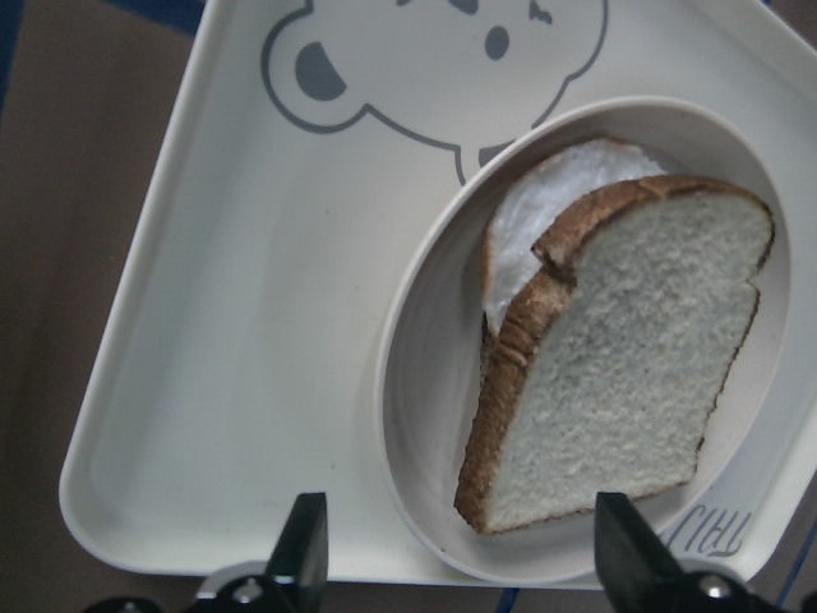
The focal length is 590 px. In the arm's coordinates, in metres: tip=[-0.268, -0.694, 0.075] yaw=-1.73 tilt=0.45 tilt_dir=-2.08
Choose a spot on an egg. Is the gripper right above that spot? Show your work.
Egg: pixel (591, 165)
Going straight down, the gripper lands at: (363, 413)
Error right in the image ≈ 0.077 m
Error up in the image ≈ 0.091 m
Image right, in the arm's axes = (cos(yaw), sin(yaw)) = (cos(-1.73), sin(-1.73)) = (-0.159, -0.987)
Image up, in the arm's axes = (-sin(yaw), cos(yaw)) = (0.987, -0.159)
Move = error right * image right + error up * image up = 0.077 * (-0.159, -0.987) + 0.091 * (0.987, -0.159) = (0.078, -0.090) m
Goal = tip + move = (-0.268, -0.694) + (0.078, -0.090) = (-0.190, -0.784) m
Distance to move = sqrt(0.078^2 + (-0.090)^2) = 0.119 m
Lined up (within 0.02 m)? 0.119 >= 0.02, so no
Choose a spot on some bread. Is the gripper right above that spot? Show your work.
Bread: pixel (617, 345)
Going straight down, the gripper lands at: (363, 413)
Error right in the image ≈ 0.078 m
Error up in the image ≈ 0.030 m
Image right, in the arm's axes = (cos(yaw), sin(yaw)) = (cos(-1.73), sin(-1.73)) = (-0.159, -0.987)
Image up, in the arm's axes = (-sin(yaw), cos(yaw)) = (0.987, -0.159)
Move = error right * image right + error up * image up = 0.078 * (-0.159, -0.987) + 0.030 * (0.987, -0.159) = (0.017, -0.082) m
Goal = tip + move = (-0.268, -0.694) + (0.017, -0.082) = (-0.251, -0.776) m
Distance to move = sqrt(0.017^2 + (-0.082)^2) = 0.084 m
Lined up (within 0.02 m)? 0.084 >= 0.02, so no
